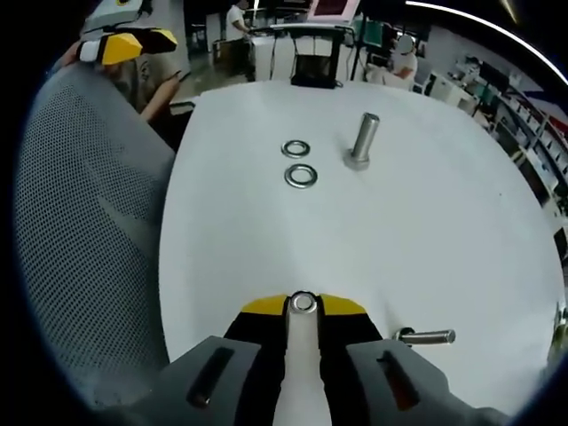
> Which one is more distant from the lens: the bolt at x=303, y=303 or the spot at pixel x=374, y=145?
The spot at pixel x=374, y=145
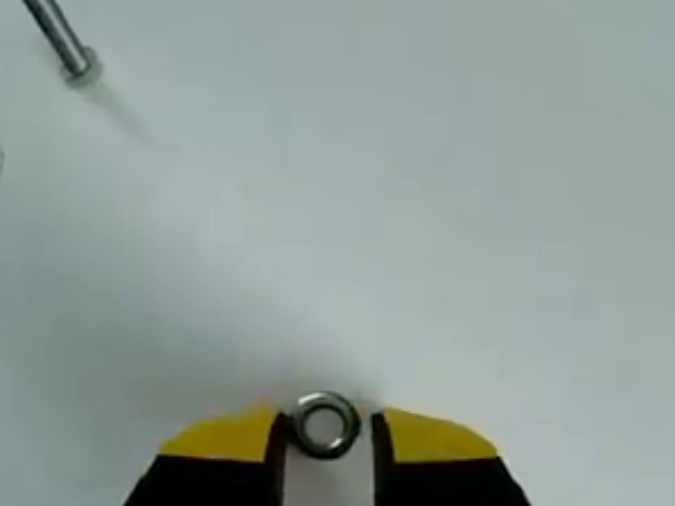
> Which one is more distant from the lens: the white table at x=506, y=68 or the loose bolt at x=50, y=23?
The white table
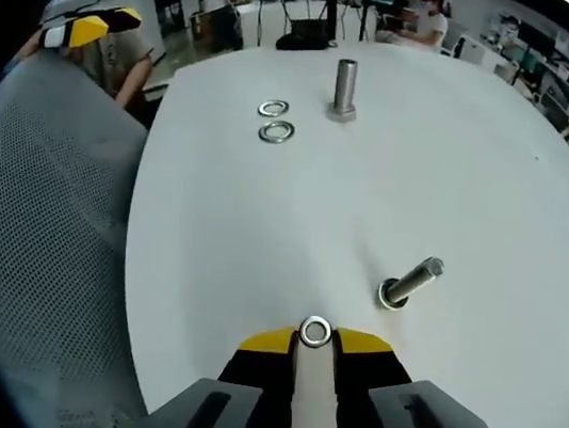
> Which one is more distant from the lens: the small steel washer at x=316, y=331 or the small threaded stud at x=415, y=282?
The small steel washer
